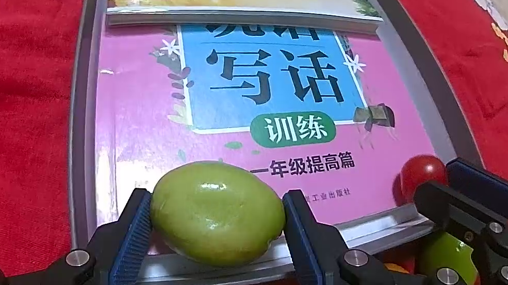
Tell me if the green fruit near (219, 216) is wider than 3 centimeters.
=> yes
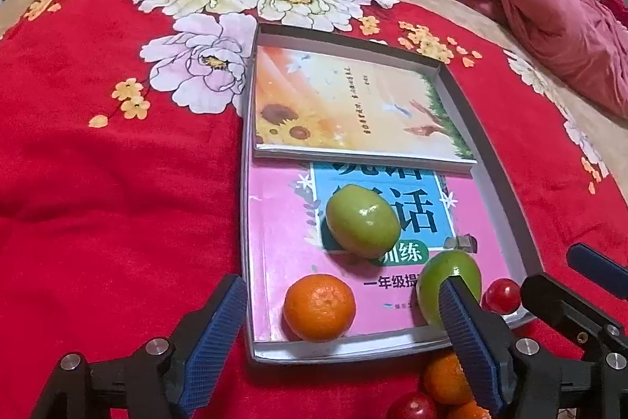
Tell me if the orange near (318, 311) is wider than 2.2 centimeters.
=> yes
